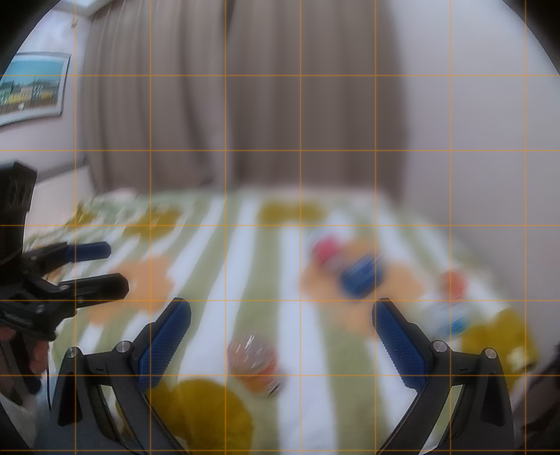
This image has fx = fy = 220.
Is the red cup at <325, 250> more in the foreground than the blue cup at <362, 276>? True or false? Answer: false
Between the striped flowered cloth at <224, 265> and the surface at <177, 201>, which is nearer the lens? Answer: the striped flowered cloth at <224, 265>
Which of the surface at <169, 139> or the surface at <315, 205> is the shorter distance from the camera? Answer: the surface at <315, 205>
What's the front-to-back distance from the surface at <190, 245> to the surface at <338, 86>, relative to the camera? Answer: approx. 34cm
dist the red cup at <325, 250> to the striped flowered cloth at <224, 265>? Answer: approx. 23cm
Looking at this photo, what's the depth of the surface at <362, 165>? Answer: approx. 112cm
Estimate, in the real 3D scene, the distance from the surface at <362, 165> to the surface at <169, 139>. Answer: approx. 112cm
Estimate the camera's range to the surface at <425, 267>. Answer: approx. 40cm
